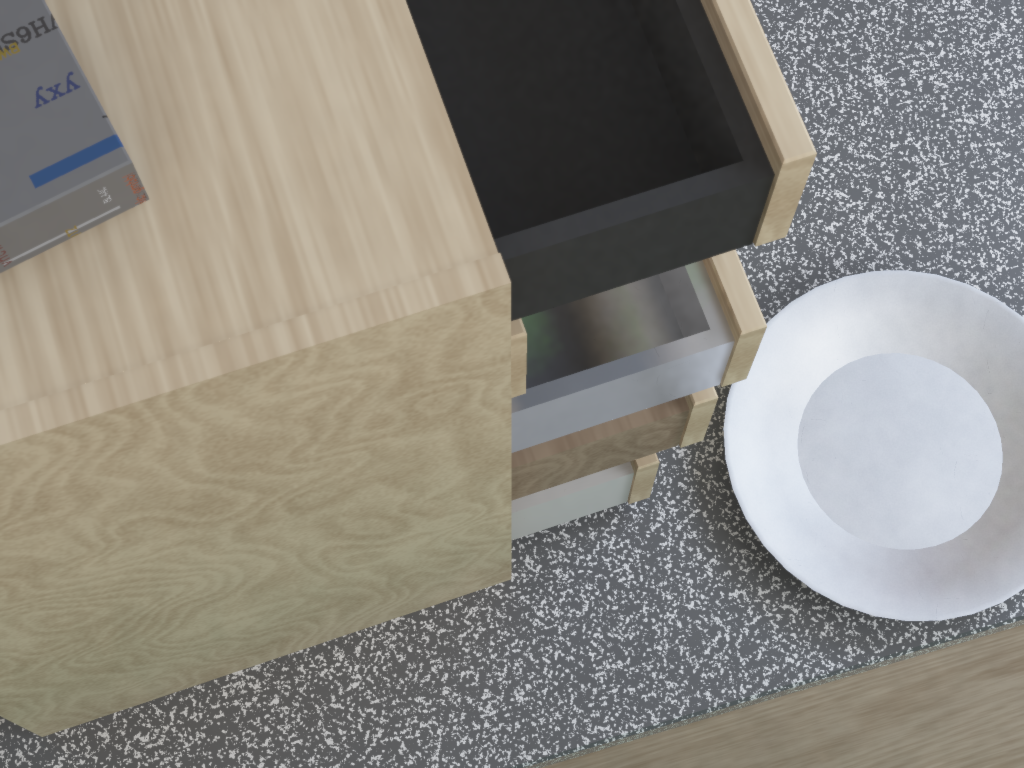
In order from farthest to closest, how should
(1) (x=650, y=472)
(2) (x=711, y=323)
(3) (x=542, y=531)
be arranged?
(3) (x=542, y=531), (1) (x=650, y=472), (2) (x=711, y=323)

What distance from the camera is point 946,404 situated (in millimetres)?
974

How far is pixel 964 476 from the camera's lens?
0.961 m

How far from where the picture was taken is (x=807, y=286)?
3.283ft

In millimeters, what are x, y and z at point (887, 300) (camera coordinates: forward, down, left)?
(981, -46, -209)

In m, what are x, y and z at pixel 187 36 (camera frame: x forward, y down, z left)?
(0.568, -0.112, 0.105)

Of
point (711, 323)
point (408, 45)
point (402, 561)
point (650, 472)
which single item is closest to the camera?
point (408, 45)

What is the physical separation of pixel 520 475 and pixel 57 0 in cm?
33.9

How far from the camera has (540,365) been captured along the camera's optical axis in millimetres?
795

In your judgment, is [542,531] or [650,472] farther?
[542,531]

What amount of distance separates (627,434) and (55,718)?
326 millimetres

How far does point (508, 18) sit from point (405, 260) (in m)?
0.157

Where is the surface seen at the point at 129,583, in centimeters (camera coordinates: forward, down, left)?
(70.8, 8.0, 15.3)

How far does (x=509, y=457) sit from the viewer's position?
0.723 metres

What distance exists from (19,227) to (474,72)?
0.199 meters

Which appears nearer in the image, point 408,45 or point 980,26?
point 408,45

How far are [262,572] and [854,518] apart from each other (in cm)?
35.0

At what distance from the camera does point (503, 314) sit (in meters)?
0.564

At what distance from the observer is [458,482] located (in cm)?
73.2

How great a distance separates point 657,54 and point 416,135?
13.2 centimetres

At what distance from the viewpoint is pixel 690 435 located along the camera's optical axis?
85.4 cm

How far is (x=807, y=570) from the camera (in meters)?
0.928

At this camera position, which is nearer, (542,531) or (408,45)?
(408,45)
